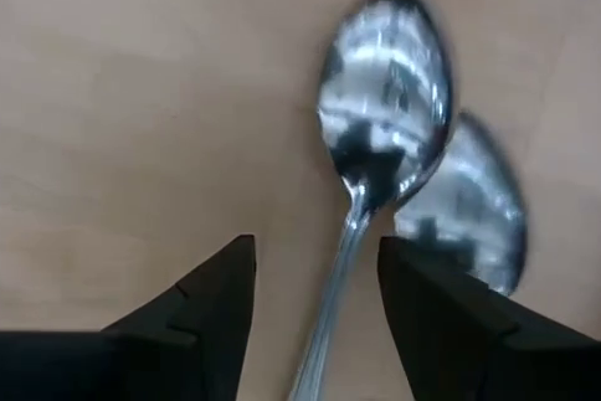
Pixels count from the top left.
can u tell if the spoon @ <385, 92> is left or right of gripper
(a) right
(b) left
Answer: (a) right
Tell me how far into the scene the spoon @ <385, 92> sits, measured from the camera.
(a) 7.3 inches
(b) 3.9 inches
Answer: (b) 3.9 inches
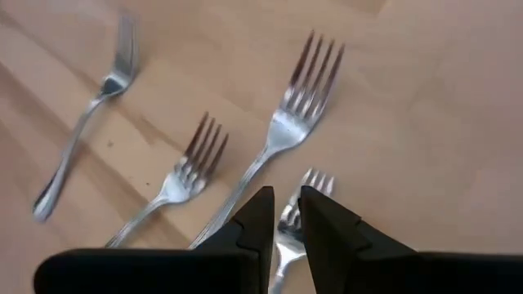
Tell me how far into the scene the fork @ <288, 219> sits, measured from the camera.
(a) 6.4 inches
(b) 9.4 inches
Answer: (a) 6.4 inches
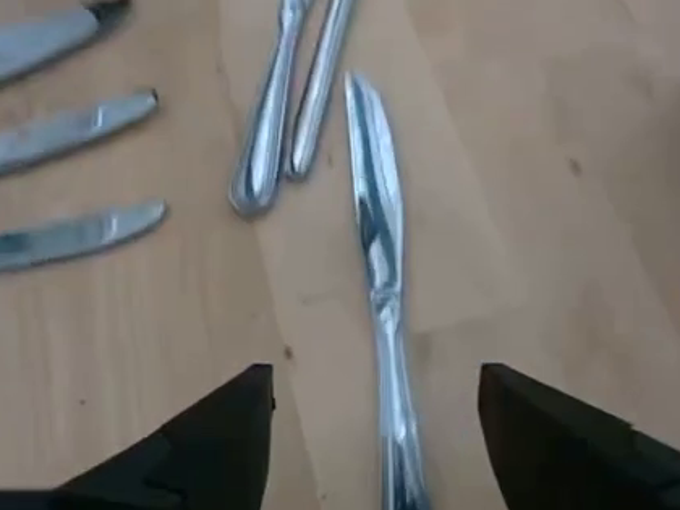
Tell me how far into the scene the knife @ <376, 274> sits, measured from the camera.
(a) 8.1 inches
(b) 5.3 inches
(c) 12.2 inches
Answer: (a) 8.1 inches
